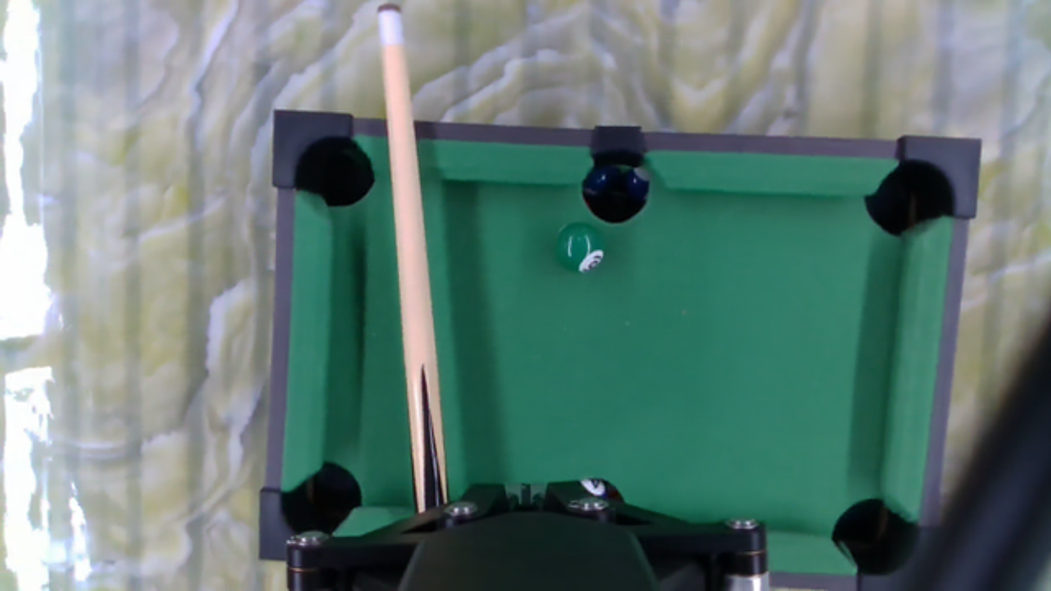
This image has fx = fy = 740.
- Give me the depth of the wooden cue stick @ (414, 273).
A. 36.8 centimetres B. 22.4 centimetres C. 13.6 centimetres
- A.
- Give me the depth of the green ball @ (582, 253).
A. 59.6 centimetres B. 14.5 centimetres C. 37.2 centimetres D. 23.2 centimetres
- C.
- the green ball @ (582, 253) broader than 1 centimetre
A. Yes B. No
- A.
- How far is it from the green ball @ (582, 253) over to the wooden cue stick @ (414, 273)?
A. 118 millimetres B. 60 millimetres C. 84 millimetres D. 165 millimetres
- C.
